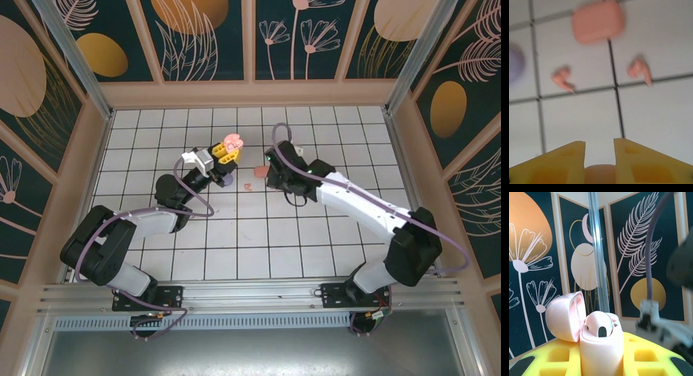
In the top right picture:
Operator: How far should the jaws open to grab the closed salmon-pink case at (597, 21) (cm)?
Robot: Something like 6.0 cm.
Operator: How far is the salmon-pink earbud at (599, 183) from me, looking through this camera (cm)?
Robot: Estimated at 8.4 cm.
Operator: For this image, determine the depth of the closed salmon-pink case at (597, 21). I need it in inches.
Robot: The depth is 10.0 in.
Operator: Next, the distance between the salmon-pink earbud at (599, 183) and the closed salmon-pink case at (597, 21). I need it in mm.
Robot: Roughly 194 mm in a straight line.
